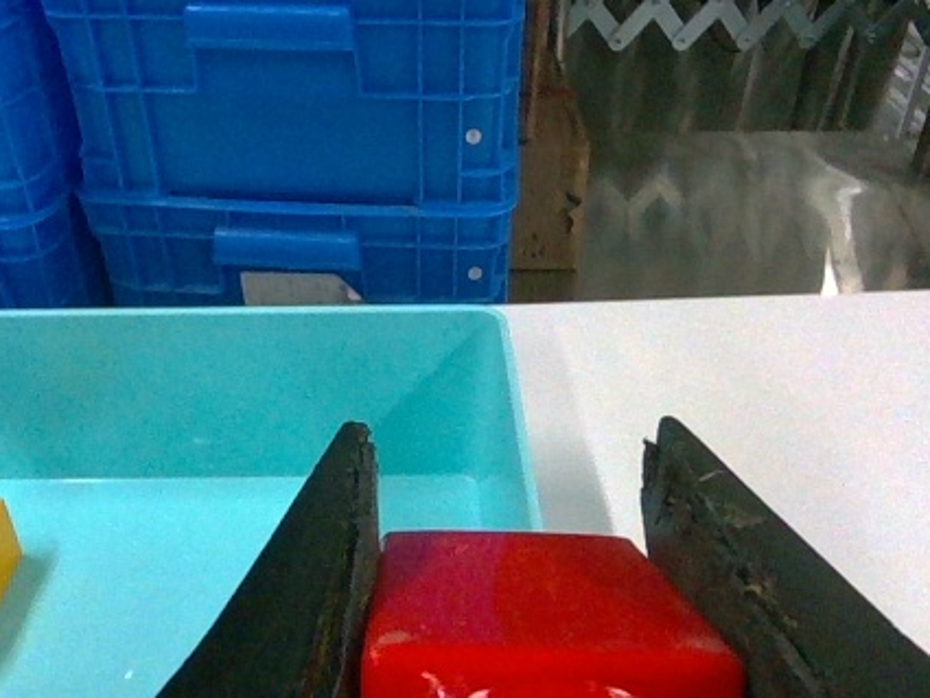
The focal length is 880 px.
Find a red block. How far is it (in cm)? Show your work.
Position in the image: (526, 655)
Endpoints: (364, 658), (738, 658)
Apparent span = 738 - 364 = 374 px
Actual span ≈ 3.3 cm
Distance from the camera = focal length × actual span / apparent span = 880 × 3.3 / 374 = 7.8 cm
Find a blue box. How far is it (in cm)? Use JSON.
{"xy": [224, 84], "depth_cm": 58.2}
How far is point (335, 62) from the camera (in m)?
0.568
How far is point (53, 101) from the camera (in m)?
0.609
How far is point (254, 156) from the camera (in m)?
0.609
